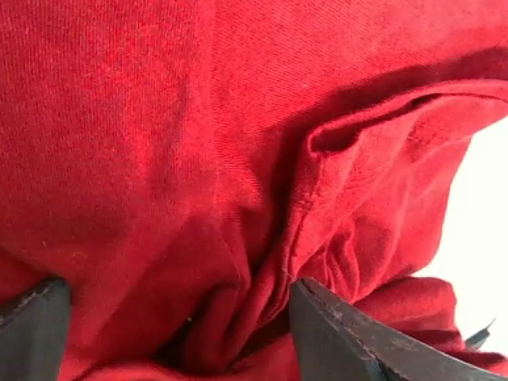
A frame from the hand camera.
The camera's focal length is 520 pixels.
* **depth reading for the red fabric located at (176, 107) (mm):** 122
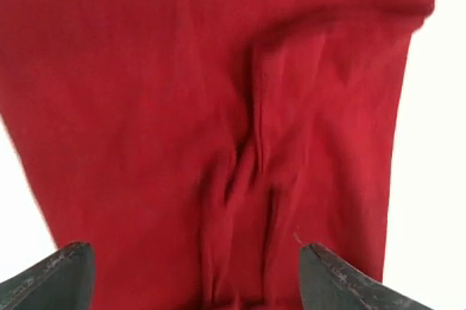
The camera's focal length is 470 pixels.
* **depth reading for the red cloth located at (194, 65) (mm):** 236
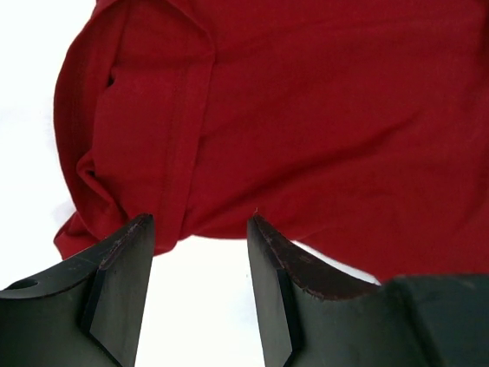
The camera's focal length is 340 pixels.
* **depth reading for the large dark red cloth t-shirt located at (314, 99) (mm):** 252
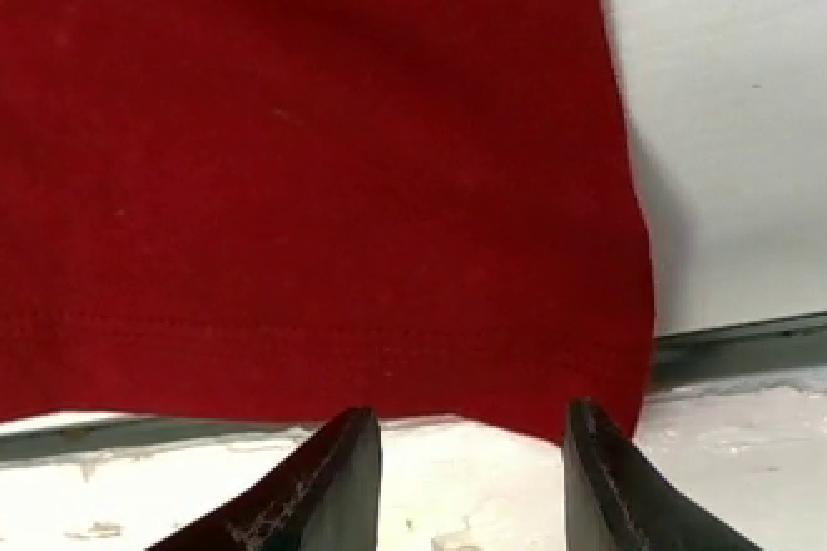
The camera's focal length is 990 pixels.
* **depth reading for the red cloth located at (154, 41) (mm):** 181
